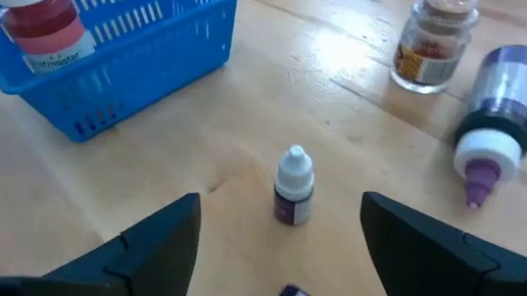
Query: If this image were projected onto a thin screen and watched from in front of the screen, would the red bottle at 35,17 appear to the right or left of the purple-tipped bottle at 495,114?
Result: Left
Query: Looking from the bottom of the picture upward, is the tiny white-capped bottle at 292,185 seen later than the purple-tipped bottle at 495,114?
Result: No
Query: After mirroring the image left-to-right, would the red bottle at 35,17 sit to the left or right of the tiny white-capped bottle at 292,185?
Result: Right
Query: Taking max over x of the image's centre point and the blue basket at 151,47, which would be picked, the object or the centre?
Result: The centre
